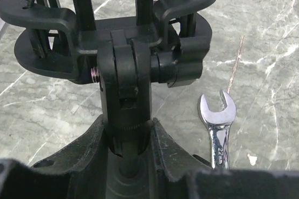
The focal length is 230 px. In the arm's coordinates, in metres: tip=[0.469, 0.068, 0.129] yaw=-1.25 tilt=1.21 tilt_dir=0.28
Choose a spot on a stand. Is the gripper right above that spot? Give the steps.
Stand: pixel (123, 87)
Going straight down, the gripper lands at: (131, 121)
Gap right in the picture ≈ -0.006 m
Gap up in the picture ≈ 0.002 m
Picture right, in the arm's axes = (cos(yaw), sin(yaw)) = (cos(-1.25), sin(-1.25)) = (0.315, -0.949)
Picture up, in the arm's axes = (-sin(yaw), cos(yaw)) = (0.949, 0.315)
Move = gap right × picture right + gap up × picture up = -0.006 × (0.315, -0.949) + 0.002 × (0.949, 0.315) = (0.000, 0.006) m
Goal = tip + move = (0.469, 0.068) + (0.000, 0.006) = (0.469, 0.074) m
Length of the move = √(0.000² + 0.006²) = 0.006 m
Lined up (within 0.02 m)? 0.006 < 0.02, so yes
